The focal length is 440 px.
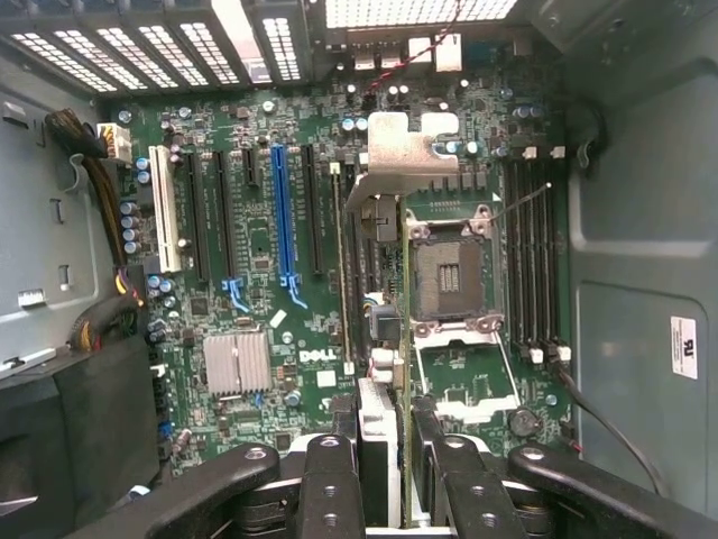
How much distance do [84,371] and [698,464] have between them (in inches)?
12.37

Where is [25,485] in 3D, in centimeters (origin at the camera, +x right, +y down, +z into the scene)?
(-14.9, 9.4, 19.6)

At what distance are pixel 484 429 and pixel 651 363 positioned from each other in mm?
130

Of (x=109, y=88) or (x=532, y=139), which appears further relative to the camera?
(x=532, y=139)

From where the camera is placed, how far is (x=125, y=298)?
0.262 meters

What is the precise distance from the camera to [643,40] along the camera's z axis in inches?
9.23

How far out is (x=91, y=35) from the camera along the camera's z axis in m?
0.217

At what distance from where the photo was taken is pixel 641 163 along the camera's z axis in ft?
0.816

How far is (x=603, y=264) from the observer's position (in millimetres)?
290

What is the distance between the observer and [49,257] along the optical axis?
0.244m

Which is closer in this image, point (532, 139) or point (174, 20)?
point (174, 20)

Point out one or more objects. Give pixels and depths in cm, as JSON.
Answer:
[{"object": "gpu", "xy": [380, 417], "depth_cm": 13.3}, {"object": "board", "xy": [257, 372], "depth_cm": 31.7}, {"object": "socket", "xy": [449, 276], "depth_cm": 32.2}]

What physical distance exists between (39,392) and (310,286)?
170mm

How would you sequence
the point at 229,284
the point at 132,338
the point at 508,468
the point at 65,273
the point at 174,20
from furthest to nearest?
1. the point at 229,284
2. the point at 132,338
3. the point at 65,273
4. the point at 174,20
5. the point at 508,468

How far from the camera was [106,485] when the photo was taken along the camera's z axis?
237 mm

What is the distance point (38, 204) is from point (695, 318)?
347 mm

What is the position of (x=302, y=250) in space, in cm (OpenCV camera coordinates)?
(-4.0, -1.7, 31.7)

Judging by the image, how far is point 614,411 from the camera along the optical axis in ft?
0.941
